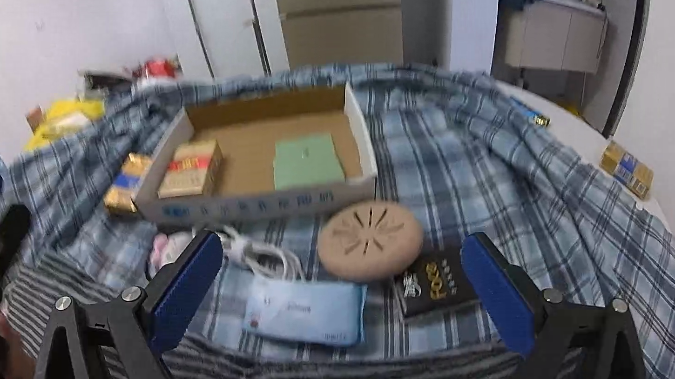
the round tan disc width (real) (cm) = 8.0
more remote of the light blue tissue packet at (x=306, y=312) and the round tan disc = round tan disc
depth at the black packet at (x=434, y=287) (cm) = 17.2
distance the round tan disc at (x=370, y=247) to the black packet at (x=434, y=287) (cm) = 5.4
